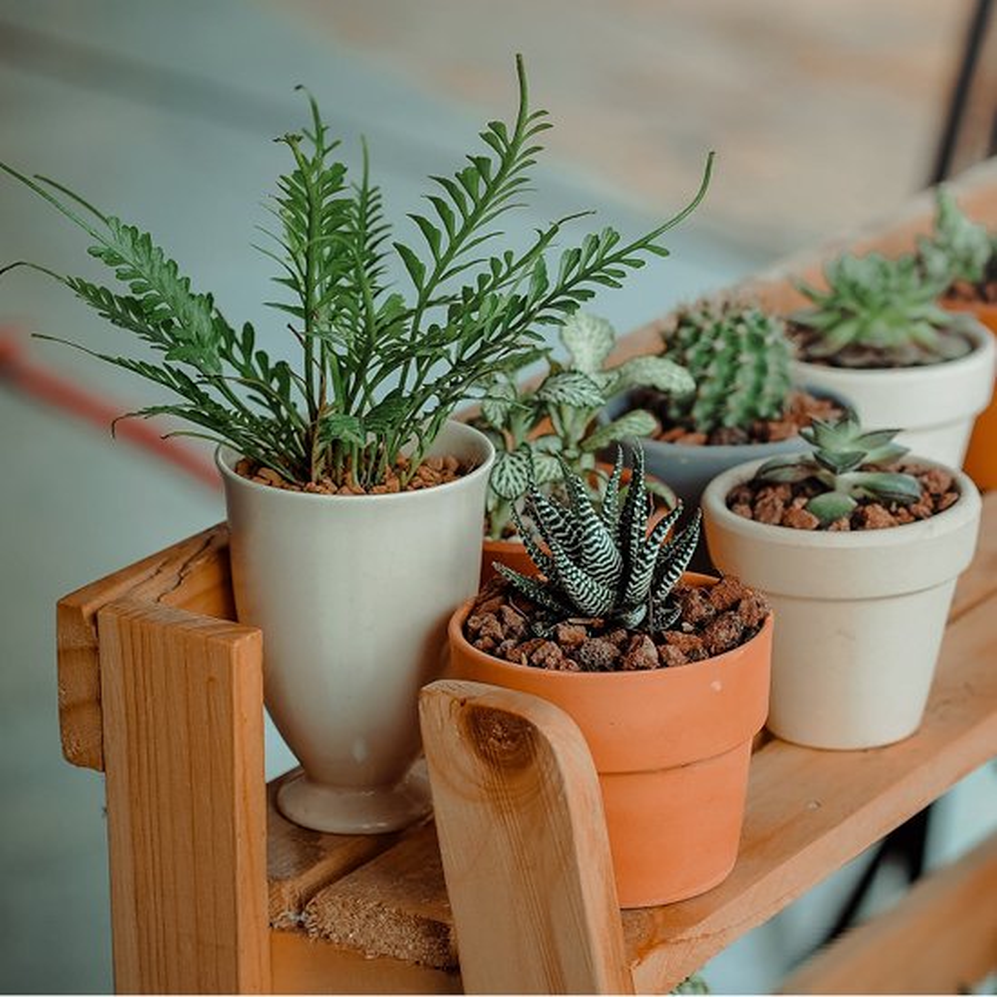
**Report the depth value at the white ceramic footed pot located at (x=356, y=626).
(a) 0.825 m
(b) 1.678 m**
a

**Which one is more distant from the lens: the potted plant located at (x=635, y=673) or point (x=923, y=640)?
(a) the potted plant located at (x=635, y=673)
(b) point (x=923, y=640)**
b

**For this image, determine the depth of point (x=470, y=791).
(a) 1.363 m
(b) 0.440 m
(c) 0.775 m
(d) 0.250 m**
c

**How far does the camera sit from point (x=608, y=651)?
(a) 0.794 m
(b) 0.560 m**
a

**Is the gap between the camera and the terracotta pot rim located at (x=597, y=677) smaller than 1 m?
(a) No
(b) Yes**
b

